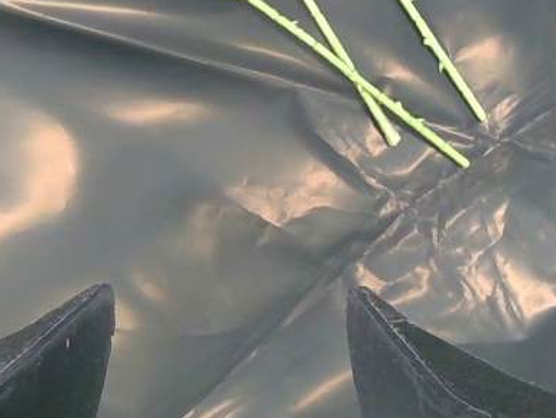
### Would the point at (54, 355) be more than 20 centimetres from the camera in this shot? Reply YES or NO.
NO

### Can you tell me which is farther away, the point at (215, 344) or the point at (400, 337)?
the point at (215, 344)

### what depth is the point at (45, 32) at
roughly 31.3 centimetres

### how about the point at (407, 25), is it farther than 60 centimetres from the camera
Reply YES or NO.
NO

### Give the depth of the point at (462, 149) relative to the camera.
roughly 36.7 centimetres

